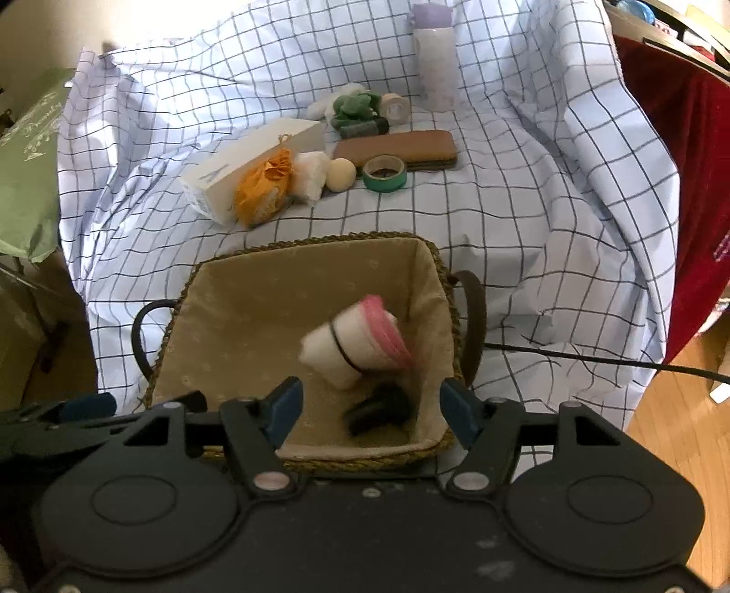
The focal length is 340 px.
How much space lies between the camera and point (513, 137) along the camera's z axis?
1.210 ft

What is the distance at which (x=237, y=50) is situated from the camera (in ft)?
1.471

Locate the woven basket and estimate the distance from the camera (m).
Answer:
[440,269], 0.256 m

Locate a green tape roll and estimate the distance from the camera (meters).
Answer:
(386, 174), 0.355 meters

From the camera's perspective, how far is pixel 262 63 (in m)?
0.476

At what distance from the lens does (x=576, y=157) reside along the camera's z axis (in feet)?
0.998

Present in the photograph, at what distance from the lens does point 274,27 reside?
0.429m

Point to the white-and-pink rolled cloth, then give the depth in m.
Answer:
(354,347), 0.245 m

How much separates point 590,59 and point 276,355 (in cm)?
45.4

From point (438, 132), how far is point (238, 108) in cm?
39.7

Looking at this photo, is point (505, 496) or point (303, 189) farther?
point (303, 189)

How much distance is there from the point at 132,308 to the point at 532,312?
0.434 meters

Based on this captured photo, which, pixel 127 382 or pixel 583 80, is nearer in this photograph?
pixel 583 80

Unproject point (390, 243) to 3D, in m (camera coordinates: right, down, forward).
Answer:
(0.013, -0.049, 0.281)

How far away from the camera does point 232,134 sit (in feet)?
1.805

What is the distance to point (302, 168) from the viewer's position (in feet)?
1.068

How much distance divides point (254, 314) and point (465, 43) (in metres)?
0.530

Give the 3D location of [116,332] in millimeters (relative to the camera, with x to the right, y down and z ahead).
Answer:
(-335, 39, 347)

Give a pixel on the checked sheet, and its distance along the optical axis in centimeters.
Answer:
(525, 205), 30.8 centimeters

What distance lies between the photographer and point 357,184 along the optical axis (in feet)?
1.168
